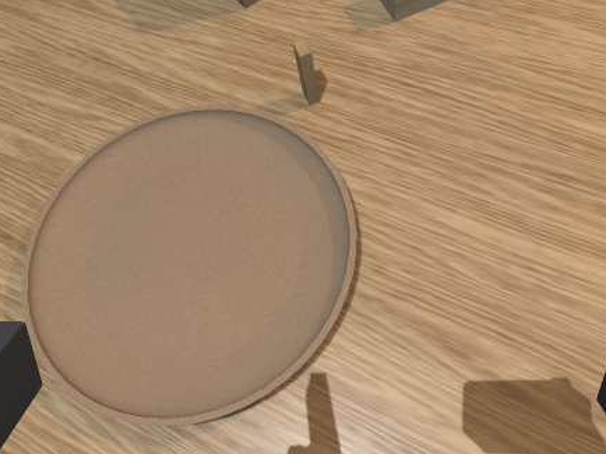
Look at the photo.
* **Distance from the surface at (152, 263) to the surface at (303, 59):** 18.5cm
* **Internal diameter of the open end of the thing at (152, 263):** 23.3cm
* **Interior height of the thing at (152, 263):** 1.7cm
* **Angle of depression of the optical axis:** 63 deg
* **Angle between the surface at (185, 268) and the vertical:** 90 deg
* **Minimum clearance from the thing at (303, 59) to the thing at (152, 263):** 3.2cm
